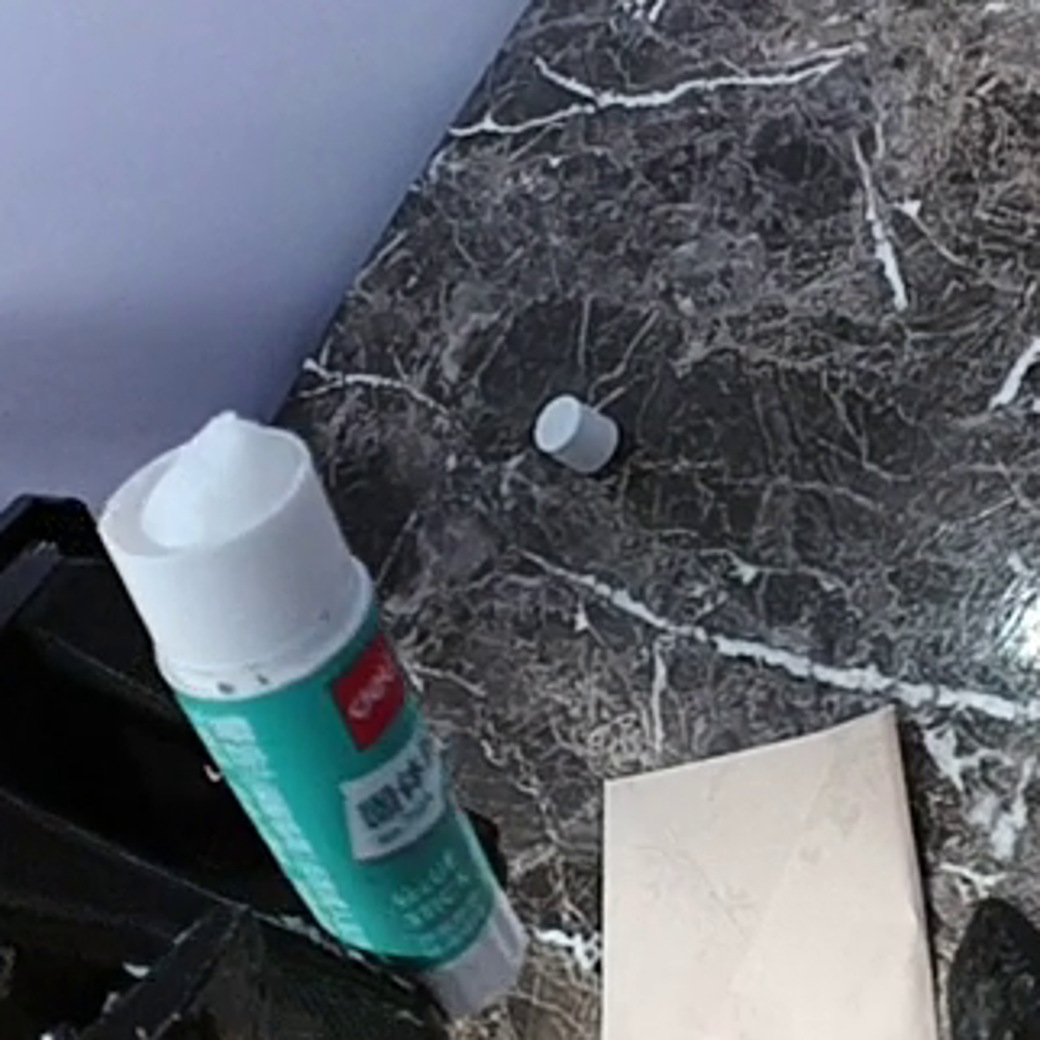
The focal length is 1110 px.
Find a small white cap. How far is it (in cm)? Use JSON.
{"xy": [576, 437], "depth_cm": 41.2}
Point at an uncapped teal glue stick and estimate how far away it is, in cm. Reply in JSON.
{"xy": [298, 708], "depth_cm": 9.9}
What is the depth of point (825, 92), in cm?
43.2
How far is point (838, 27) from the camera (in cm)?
44.5
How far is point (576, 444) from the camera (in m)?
0.413
